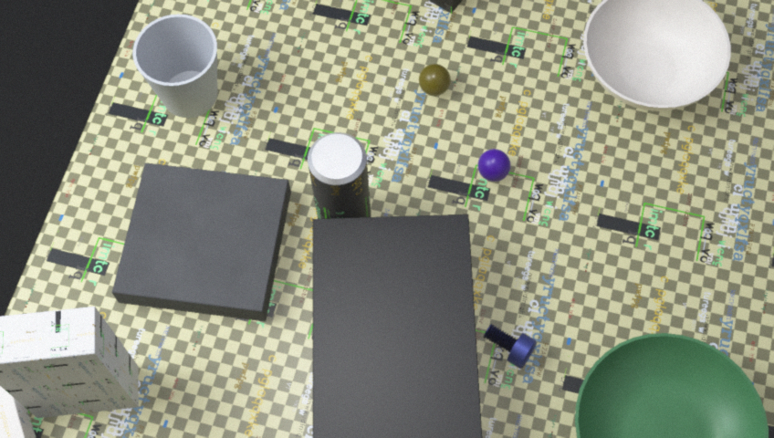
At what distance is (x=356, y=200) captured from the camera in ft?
3.454

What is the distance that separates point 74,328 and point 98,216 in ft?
0.795

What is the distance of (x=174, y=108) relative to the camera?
1170 mm

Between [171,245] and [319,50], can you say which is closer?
[171,245]

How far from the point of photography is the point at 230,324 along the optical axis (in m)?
1.097

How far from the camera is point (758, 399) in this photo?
1019mm

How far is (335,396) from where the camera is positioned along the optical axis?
1.003 m

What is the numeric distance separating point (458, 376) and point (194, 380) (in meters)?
0.253

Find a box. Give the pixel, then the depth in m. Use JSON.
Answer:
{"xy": [66, 363], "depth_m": 0.932}

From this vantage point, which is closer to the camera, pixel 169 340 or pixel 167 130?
pixel 169 340

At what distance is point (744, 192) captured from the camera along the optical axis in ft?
3.758

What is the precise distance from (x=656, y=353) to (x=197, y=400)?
428mm

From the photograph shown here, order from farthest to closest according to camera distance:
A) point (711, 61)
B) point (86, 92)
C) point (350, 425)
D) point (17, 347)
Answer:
point (86, 92) → point (711, 61) → point (350, 425) → point (17, 347)

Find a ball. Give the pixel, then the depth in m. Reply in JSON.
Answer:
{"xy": [434, 79], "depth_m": 1.170}

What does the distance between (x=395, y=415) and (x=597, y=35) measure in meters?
0.466

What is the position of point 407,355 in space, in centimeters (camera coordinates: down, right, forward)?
(12.1, 1.8, 101.7)

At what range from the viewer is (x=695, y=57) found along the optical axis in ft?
3.928

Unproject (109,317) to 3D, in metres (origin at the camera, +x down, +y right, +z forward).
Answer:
(0.095, -0.268, 1.103)

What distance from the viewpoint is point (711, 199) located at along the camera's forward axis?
3.749 feet
